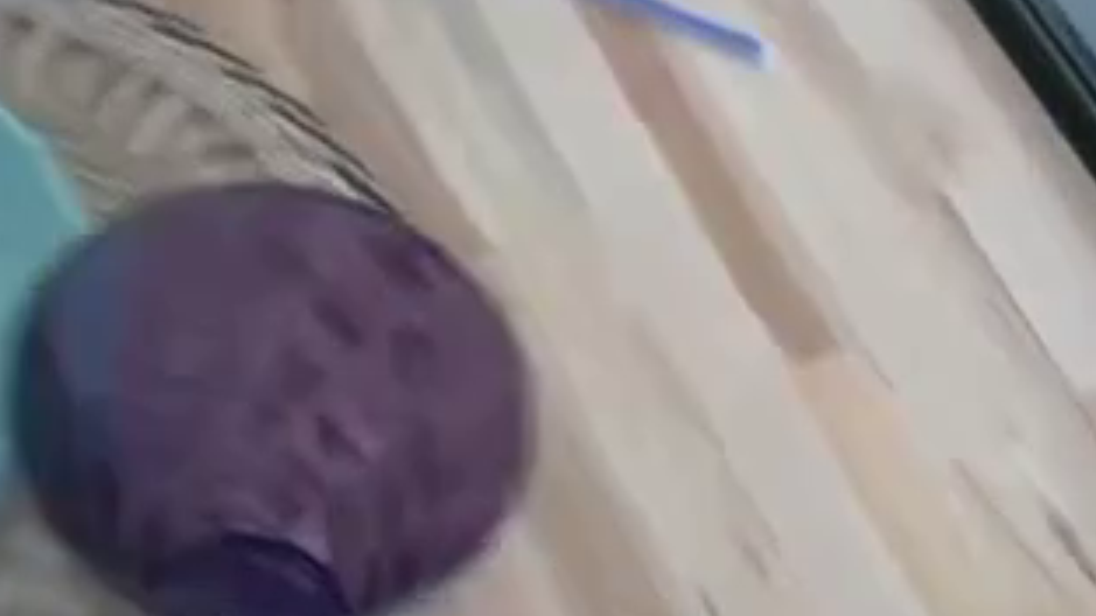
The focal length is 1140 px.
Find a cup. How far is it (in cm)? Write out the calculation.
Position in the image: (271, 400)
Opposite edges: (86, 240), (449, 580)
Span in the image = √((449 − 86)² + (580 − 240)²) = 497 px
Actual span ≈ 8.9 cm
Distance from the camera = focal length × actual span ÷ span in the image = 1140 × 8.9 ÷ 497 = 20.4 cm
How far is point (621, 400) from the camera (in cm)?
41.9
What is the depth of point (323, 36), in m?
0.449
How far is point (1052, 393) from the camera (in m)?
0.488
